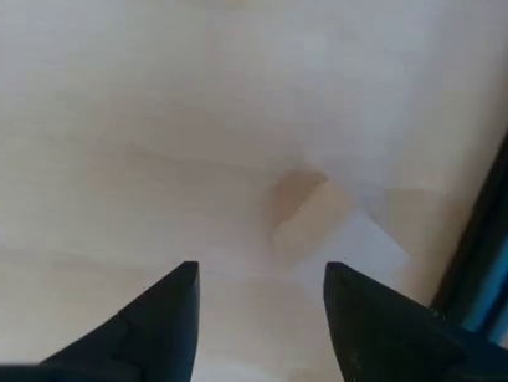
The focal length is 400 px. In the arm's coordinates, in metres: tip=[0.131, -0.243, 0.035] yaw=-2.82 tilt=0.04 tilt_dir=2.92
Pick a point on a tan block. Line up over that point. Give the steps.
Tan block: at (312, 207)
Where the gripper would land: (250, 224)
Offset right in the picture: about 0.021 m
Offset up in the picture: about 0.008 m
Picture right, in the arm's axes = (cos(yaw), sin(yaw)) = (cos(-2.82), sin(-2.82)) = (-0.949, -0.316)
Picture up, in the arm's axes = (-sin(yaw), cos(yaw)) = (0.316, -0.949)
Move = offset right * picture right + offset up * picture up = 0.021 * (-0.949, -0.316) + 0.008 * (0.316, -0.949) = (-0.017, -0.014) m
Target = tip + move = (0.131, -0.243) + (-0.017, -0.014) = (0.114, -0.257) m
Length of the move = sqrt((-0.017)^2 + (-0.014)^2) = 0.022 m
Lined up before the move (within 0.02 m)? 0.022 >= 0.02, so no
